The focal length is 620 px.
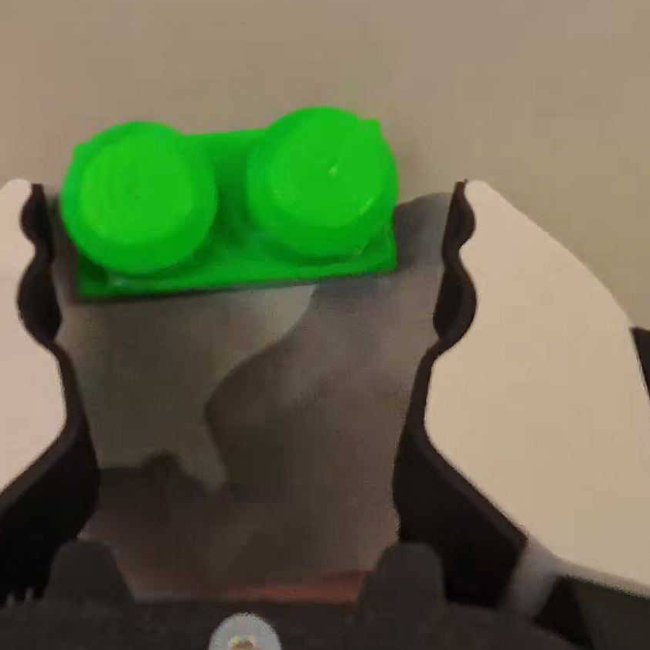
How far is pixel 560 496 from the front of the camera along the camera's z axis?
0.07m

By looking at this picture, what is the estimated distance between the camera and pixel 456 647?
5.6 centimetres

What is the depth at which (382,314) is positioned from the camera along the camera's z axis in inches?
5.69

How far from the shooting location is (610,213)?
151mm

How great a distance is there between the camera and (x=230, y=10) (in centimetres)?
13.8

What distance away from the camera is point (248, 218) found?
120 millimetres
